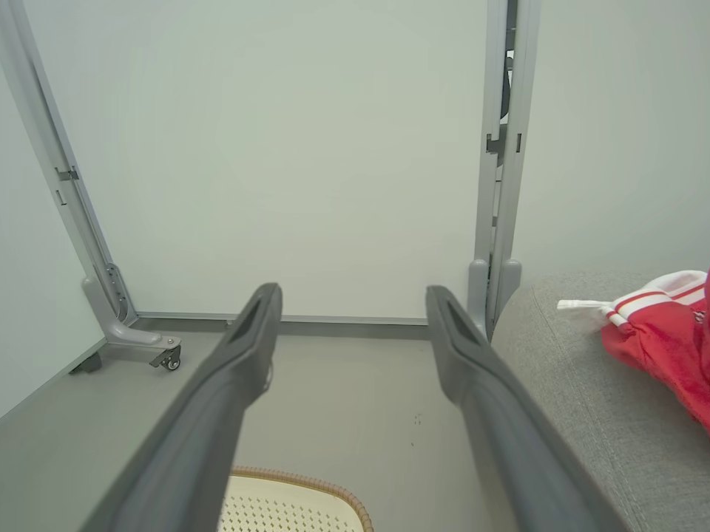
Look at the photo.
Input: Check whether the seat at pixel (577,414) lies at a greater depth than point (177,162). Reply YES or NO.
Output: NO
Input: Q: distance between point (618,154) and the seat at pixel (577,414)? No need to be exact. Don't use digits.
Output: fifty-eight centimetres
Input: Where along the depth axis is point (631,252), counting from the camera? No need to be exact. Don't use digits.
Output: seventy-five centimetres
